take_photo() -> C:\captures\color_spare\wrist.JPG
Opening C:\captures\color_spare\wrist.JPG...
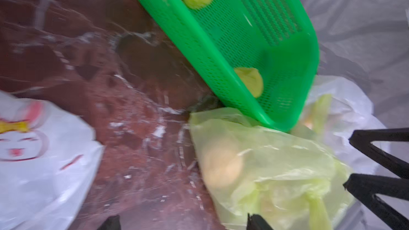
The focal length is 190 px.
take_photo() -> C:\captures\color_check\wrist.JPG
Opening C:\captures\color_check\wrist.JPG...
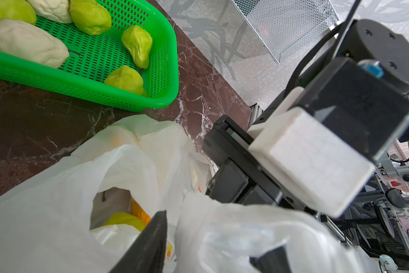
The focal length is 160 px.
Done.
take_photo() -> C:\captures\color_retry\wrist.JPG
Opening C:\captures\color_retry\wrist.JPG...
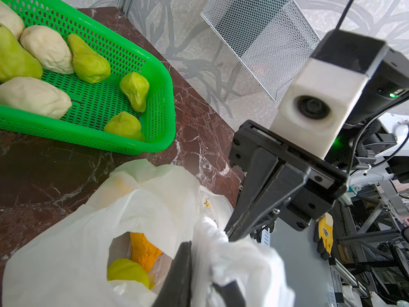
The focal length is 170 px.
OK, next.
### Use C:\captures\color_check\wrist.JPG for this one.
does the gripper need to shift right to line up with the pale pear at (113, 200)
Nope.

